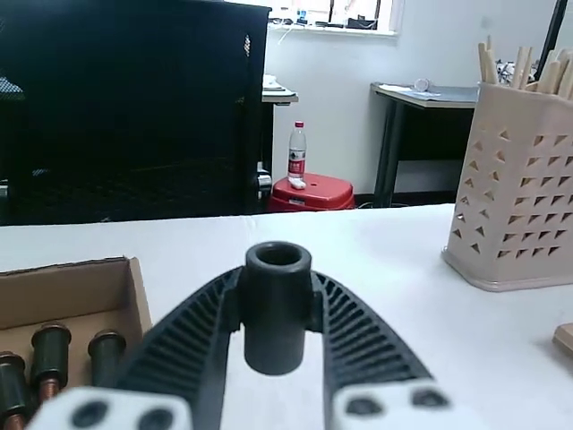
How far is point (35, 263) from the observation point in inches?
12.58

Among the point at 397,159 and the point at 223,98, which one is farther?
the point at 397,159

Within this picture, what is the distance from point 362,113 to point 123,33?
4.316 ft

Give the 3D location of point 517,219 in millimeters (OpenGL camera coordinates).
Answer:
(160, -3, -292)

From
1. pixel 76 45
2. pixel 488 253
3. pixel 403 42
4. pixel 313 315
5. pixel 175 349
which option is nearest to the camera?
pixel 175 349

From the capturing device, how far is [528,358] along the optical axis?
0.253 metres

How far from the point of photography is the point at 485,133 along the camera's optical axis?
11.97 inches

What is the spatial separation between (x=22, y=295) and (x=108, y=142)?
0.480m

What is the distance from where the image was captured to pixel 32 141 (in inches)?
25.56

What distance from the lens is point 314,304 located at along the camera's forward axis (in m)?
0.119

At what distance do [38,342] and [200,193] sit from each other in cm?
55.1

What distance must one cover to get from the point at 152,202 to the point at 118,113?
166mm

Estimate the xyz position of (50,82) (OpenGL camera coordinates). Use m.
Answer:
(-0.372, 0.202, -0.616)

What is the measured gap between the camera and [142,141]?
27.16 inches

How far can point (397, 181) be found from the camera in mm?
1898

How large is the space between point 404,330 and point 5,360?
0.756 feet

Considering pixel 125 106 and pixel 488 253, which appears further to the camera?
pixel 125 106

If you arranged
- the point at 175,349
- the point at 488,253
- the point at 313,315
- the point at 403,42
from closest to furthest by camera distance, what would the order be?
the point at 175,349 → the point at 313,315 → the point at 488,253 → the point at 403,42

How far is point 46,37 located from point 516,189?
64.6 centimetres

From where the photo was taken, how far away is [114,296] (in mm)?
275

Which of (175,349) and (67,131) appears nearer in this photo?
(175,349)

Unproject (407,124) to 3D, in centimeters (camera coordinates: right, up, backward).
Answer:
(48.8, 39.4, -174.4)

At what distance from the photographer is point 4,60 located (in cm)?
58.6
